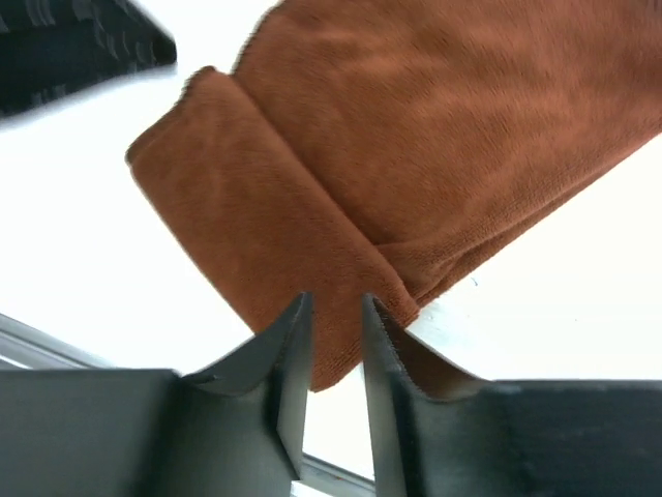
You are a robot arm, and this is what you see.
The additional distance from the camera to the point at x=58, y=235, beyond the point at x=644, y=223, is 60 millimeters.
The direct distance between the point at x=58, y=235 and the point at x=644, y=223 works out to 316 millimeters.
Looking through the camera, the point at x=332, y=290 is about 187 millimeters away.
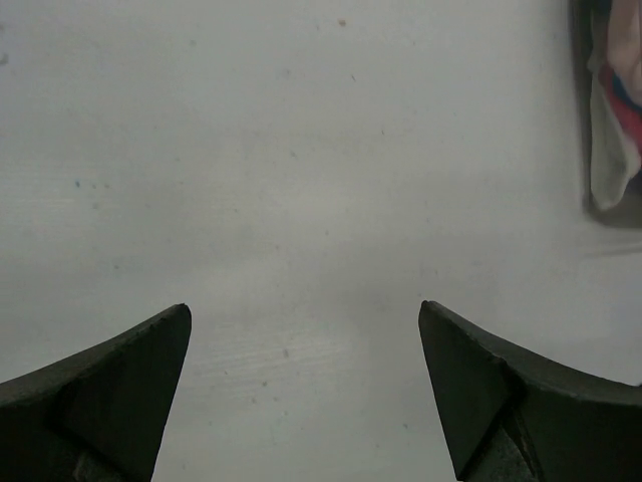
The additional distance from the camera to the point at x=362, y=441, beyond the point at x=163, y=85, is 55 millimeters.
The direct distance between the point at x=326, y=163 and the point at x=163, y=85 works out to 139 millimeters.
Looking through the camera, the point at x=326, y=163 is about 334 millimeters away.
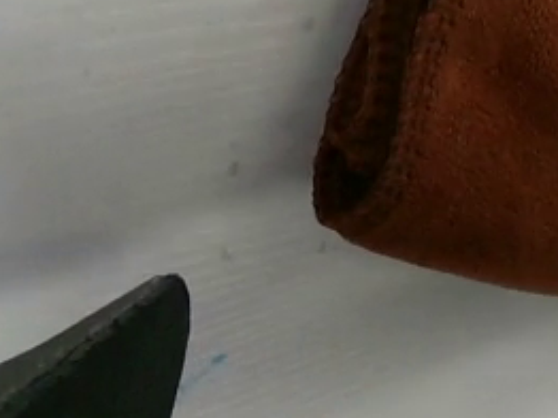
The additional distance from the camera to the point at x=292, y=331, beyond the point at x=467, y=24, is 50 millimeters.
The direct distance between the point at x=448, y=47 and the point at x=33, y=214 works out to 90 millimeters.
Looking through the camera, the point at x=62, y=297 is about 189 millimeters away.
